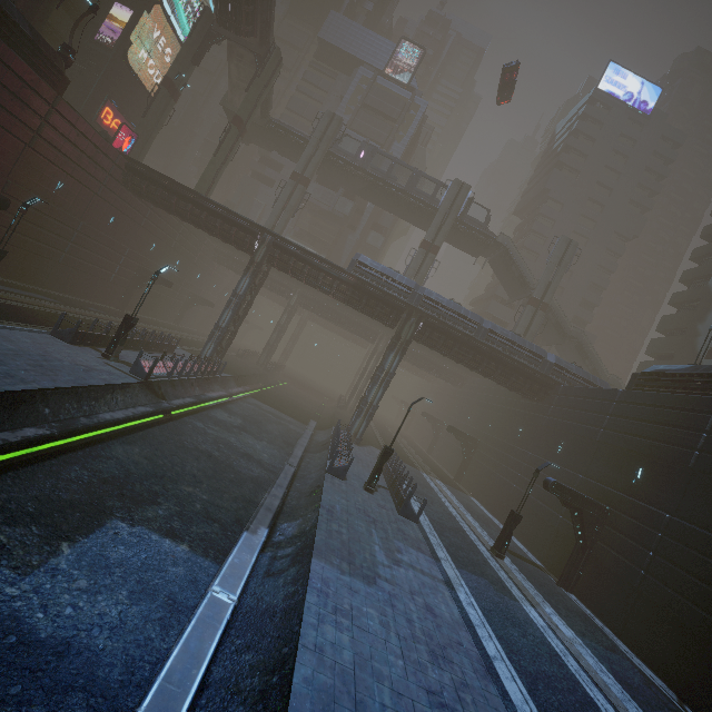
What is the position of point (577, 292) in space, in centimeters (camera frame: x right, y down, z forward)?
(3485, -1005, 5591)

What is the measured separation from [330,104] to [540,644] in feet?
228

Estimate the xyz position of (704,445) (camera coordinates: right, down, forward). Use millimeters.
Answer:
(15859, 4072, 16188)

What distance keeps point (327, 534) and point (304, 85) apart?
69.8m

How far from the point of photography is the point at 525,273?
140ft

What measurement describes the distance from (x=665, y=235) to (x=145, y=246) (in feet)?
318

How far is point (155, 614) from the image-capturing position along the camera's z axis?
23.5ft

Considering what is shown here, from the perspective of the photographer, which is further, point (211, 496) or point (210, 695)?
point (211, 496)

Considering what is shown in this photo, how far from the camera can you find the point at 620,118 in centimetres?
5719

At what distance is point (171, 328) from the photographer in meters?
42.0

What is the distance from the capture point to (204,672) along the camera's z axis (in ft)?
18.9

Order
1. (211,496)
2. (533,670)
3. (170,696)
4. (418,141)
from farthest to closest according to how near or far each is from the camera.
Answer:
(418,141), (211,496), (533,670), (170,696)

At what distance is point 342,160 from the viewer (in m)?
42.2

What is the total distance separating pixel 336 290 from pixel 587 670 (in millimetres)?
25230

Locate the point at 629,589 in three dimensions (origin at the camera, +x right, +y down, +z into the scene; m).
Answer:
(12.62, 10.77, 16.45)

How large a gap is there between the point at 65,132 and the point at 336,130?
26.4 metres

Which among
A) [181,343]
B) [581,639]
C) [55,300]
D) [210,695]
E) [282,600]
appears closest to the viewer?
[210,695]

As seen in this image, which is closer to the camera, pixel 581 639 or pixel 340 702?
pixel 340 702

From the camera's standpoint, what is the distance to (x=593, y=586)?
18.1 meters

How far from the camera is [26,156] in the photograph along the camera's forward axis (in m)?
21.8

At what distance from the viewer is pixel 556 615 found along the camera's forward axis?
14.8 metres

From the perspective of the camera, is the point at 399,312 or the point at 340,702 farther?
the point at 399,312

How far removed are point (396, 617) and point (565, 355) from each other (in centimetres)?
4564
